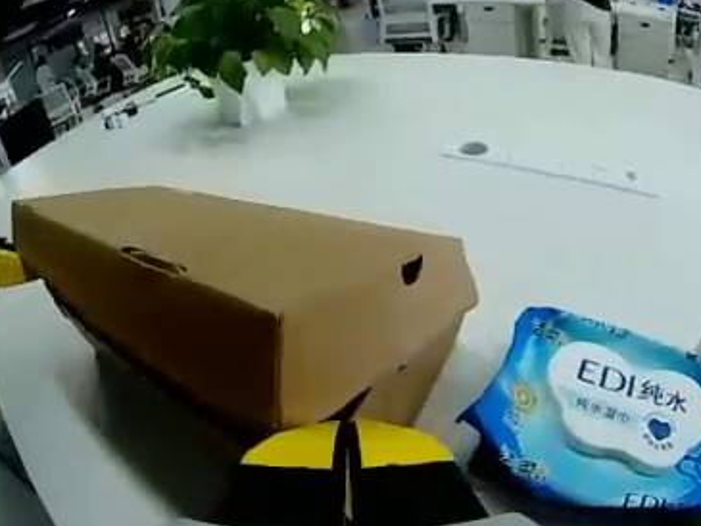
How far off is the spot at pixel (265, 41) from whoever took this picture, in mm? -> ~615 millimetres
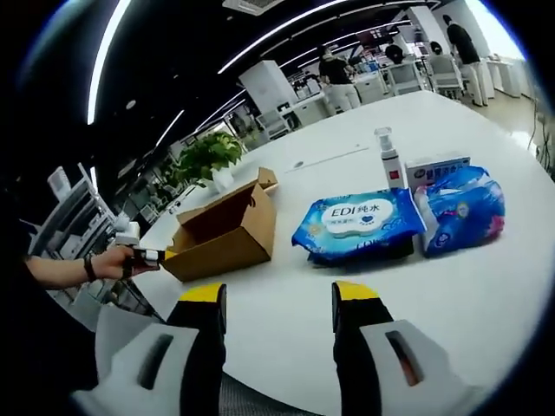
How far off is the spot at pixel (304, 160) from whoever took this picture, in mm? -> ~623 millimetres
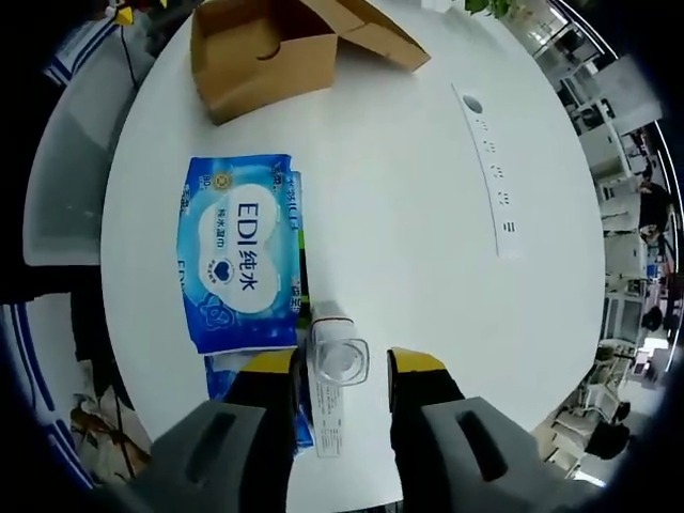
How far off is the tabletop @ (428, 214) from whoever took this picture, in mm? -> ~242 millimetres
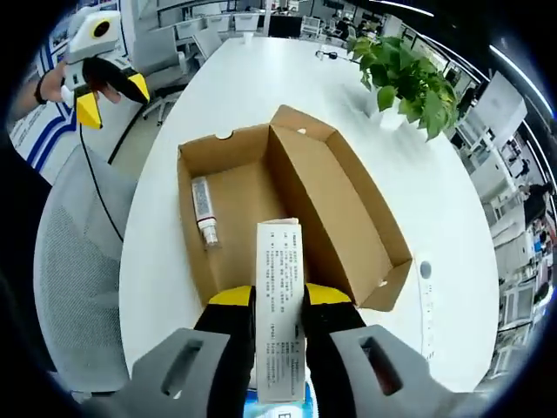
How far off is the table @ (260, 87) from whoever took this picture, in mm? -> ~505 millimetres
